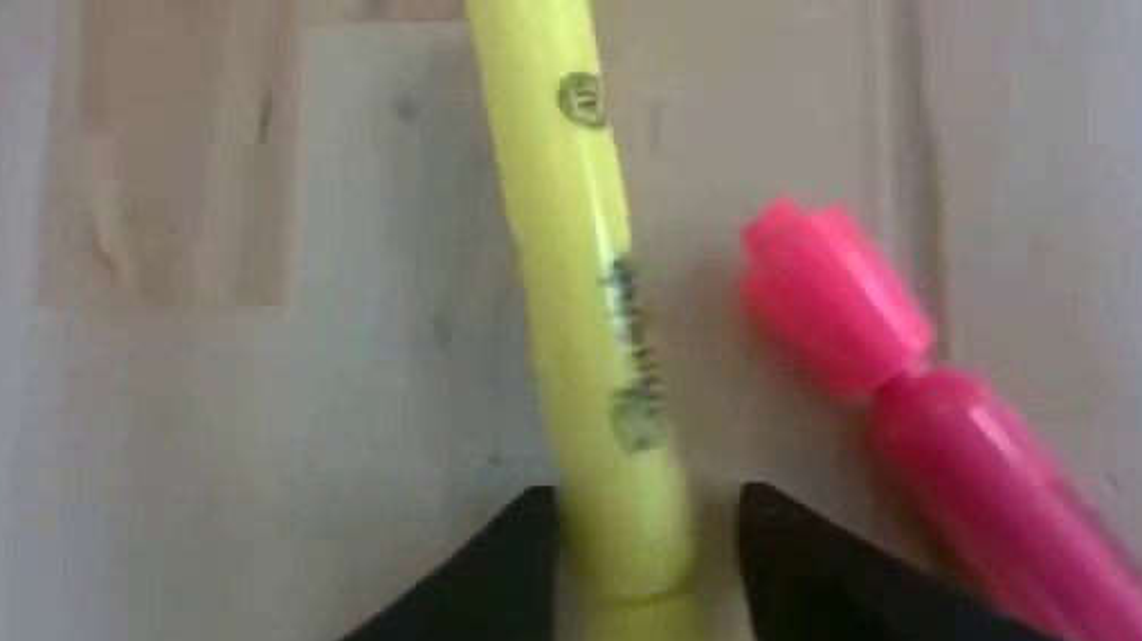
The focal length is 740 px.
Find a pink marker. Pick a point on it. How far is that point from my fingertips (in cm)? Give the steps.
Where the fingertips would meet: pixel (662, 525), depth: about 10.9 cm
Pink marker: pixel (828, 295), depth: about 9.5 cm
Forward = object depth - fingertip depth = 9.5 - 10.9 = -1.4 cm
Right of the fingertips: about 2.0 cm
Down from the fingertips: about -3.2 cm
Total distance = sqrt(forward^2 + right^2 + down^2) = sqrt((-1.4)^2 + 2.0^2 + (-3.2)^2) = 4.0 cm
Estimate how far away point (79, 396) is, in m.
0.112
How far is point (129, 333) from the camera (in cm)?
11.2
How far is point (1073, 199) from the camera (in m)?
0.105
